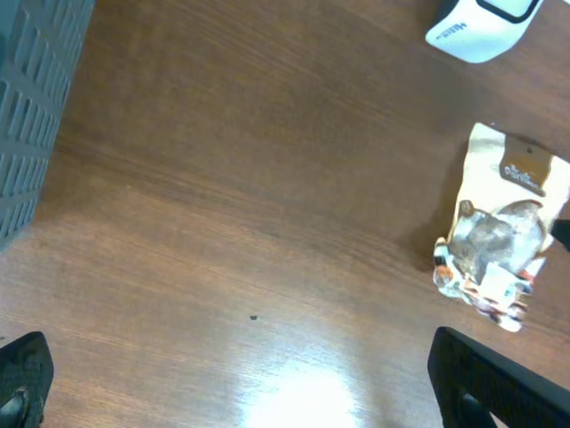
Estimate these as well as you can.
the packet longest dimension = 22.9 centimetres
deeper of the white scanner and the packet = the packet
